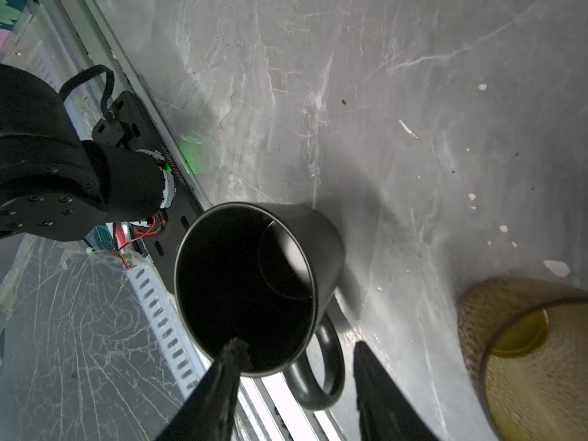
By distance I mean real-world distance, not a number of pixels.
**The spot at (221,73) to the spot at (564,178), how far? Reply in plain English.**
A straight line from the spot at (221,73) to the spot at (564,178) would be 10.7 in long.

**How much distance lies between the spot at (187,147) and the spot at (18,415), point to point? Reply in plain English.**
The 3D distance between the spot at (187,147) and the spot at (18,415) comes to 16.2 in.

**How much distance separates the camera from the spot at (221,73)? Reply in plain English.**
The distance from the camera to the spot at (221,73) is 9.0 in.

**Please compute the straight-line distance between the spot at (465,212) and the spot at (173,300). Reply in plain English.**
The actual distance between the spot at (465,212) and the spot at (173,300) is close to 10.4 in.

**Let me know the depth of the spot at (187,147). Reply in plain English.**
Relative to the camera, the spot at (187,147) sits at a depth of 9.6 in.

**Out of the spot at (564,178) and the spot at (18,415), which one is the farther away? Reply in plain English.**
Of the two, the spot at (564,178) and the spot at (18,415), the farther is the spot at (18,415).

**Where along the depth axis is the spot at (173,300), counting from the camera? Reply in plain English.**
The spot at (173,300) appears at a camera distance of 9.8 in.

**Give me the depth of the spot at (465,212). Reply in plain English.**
The spot at (465,212) has a depth from the camera of 6.8 in.

